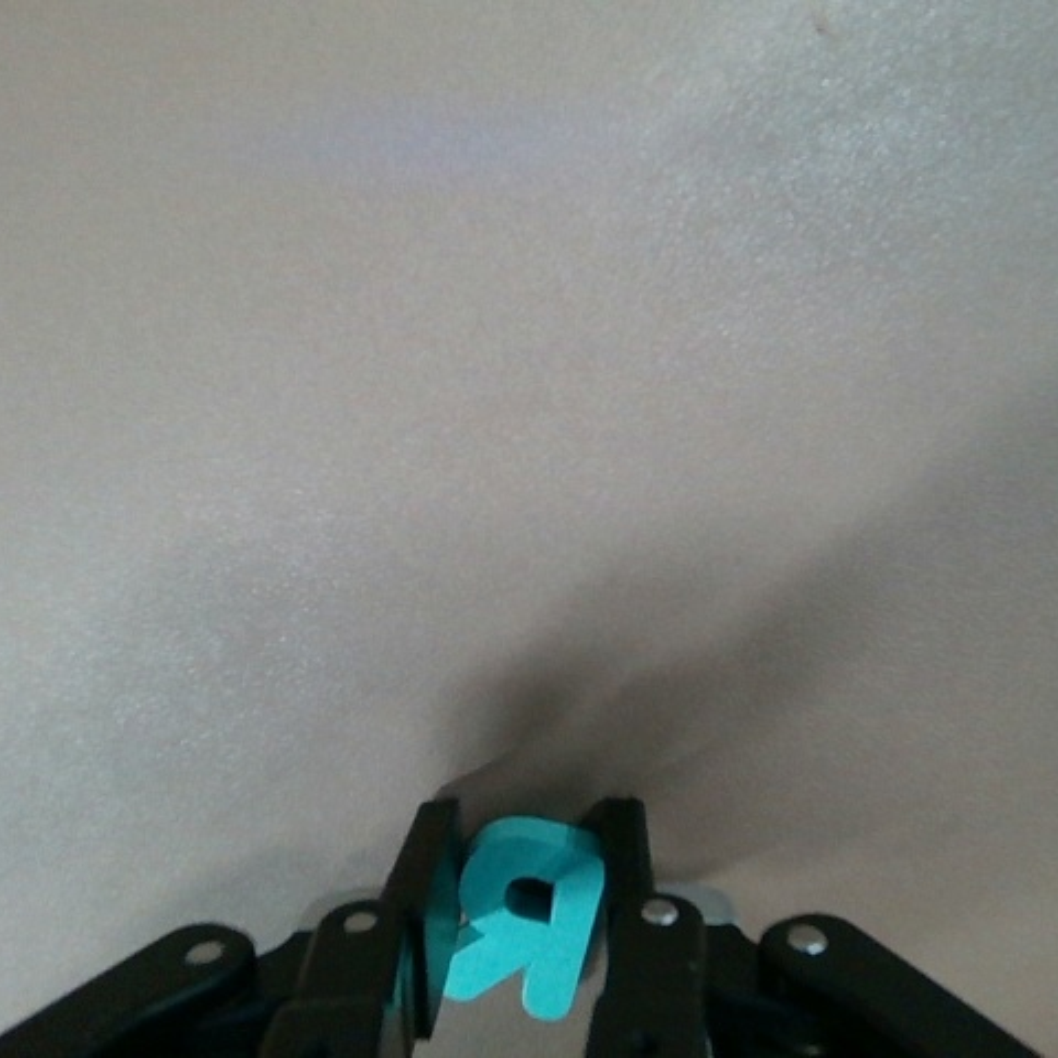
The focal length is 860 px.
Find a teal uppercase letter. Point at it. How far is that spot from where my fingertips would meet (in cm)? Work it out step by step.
Where the fingertips would meet: at (530, 843), depth ≈ 16.4 cm
Teal uppercase letter: at (534, 876), depth ≈ 14.1 cm
Ahead = object depth − fingertip depth = 14.1 − 16.4 = -2.3 cm
Right of the fingertips ≈ 0.2 cm
Down from the fingertips ≈ -0.3 cm
Straight-line distance = √(ahead² + right² + down²) = √((-2.3)² + 0.2² + (-0.3)²) = 2.3 cm
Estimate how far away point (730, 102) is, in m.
0.138
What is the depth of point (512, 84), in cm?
14.0
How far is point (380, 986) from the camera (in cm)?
9.9
